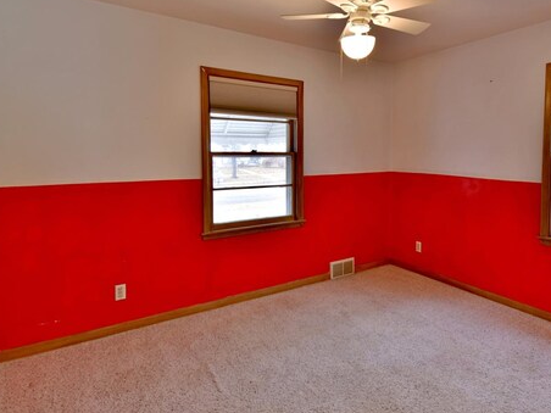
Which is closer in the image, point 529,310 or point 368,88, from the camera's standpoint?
point 529,310

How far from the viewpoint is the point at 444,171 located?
3.95 m

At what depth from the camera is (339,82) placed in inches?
161

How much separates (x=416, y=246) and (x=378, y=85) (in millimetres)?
1920

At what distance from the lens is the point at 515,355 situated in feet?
8.55

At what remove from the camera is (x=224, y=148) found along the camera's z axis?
3.54m

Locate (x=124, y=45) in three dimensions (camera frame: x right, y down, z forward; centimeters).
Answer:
(-112, -122, 300)

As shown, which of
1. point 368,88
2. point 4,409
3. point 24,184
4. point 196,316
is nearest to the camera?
point 4,409

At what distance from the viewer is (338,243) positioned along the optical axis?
14.1 feet

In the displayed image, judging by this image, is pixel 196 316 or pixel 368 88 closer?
pixel 196 316

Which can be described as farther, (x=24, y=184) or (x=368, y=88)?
(x=368, y=88)

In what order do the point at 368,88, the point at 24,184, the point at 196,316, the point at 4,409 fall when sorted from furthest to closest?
the point at 368,88 > the point at 196,316 > the point at 24,184 > the point at 4,409

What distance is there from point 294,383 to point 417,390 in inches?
29.4

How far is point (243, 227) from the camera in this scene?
3.64m

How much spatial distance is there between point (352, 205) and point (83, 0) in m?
3.07

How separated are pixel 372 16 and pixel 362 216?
2.57 m

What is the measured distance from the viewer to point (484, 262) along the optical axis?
142 inches

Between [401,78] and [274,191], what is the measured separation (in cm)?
203

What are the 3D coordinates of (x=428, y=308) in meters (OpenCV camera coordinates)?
(1.39, 0.93, 3.42)

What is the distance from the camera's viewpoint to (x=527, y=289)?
3.26 meters

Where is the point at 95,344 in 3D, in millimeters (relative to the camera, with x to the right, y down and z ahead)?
(-1294, 999, 3023)

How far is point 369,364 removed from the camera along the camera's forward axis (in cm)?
259

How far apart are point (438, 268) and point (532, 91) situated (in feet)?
6.56
